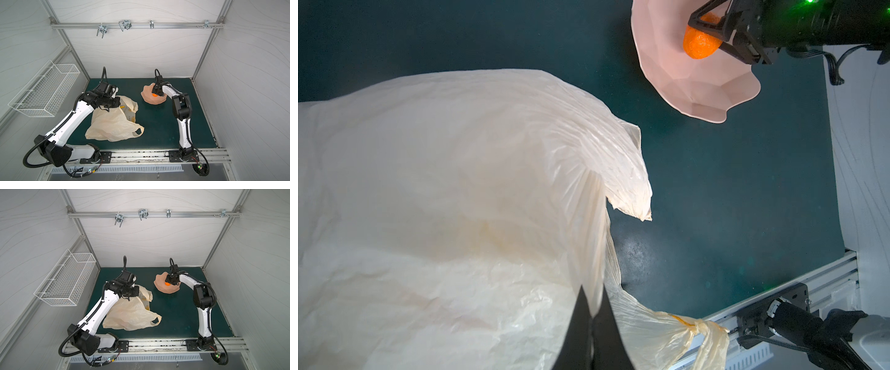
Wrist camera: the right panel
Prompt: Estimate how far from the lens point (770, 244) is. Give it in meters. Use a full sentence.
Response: Point (770, 244) sits 0.428 m from the camera.

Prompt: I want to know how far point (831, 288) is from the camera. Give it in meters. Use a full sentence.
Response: The distance between the lens and point (831, 288) is 0.479 m.

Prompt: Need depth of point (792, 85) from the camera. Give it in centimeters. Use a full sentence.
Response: From the viewpoint of this photo, point (792, 85) is 44.2 cm away.

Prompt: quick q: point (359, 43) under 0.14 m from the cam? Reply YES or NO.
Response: NO

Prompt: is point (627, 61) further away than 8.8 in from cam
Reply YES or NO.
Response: YES

